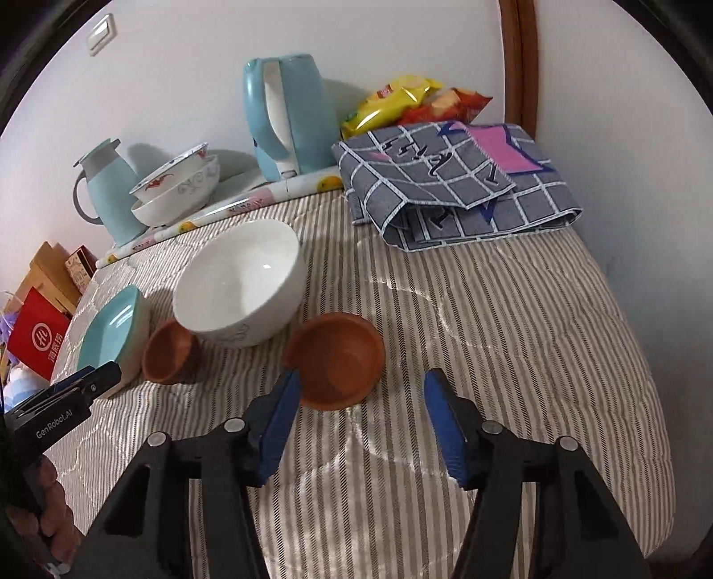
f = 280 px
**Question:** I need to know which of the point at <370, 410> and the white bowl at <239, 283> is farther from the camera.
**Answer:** It's the white bowl at <239, 283>.

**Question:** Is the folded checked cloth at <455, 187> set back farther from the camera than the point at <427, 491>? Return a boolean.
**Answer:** True

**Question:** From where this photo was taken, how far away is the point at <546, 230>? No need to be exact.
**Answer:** About 253 millimetres.

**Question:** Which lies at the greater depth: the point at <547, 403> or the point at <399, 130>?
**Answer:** My answer is the point at <399, 130>.

